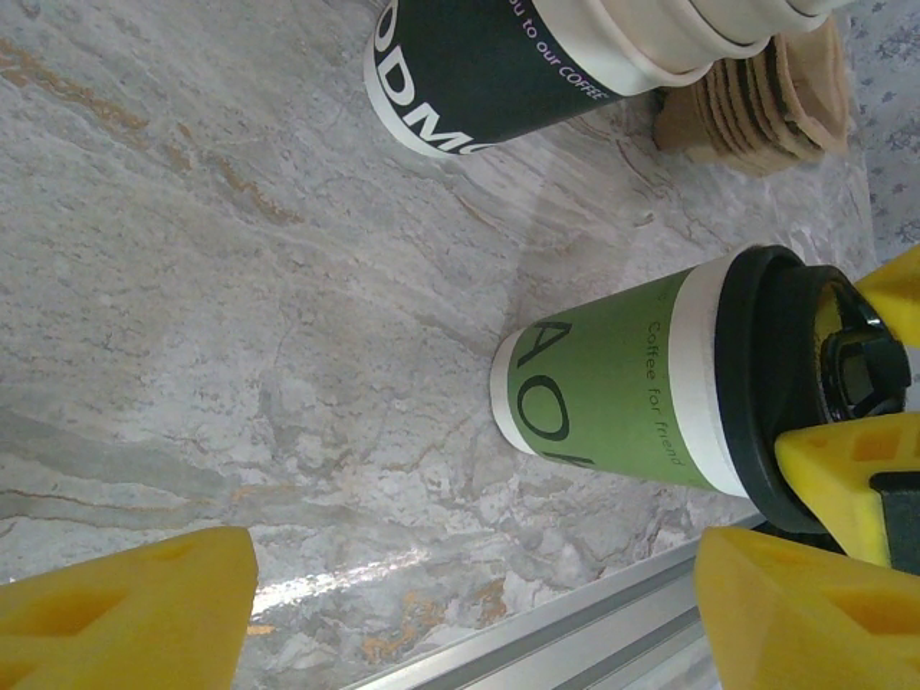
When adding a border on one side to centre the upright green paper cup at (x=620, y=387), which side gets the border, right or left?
right
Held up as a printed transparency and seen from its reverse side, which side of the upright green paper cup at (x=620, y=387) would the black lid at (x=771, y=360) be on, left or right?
left
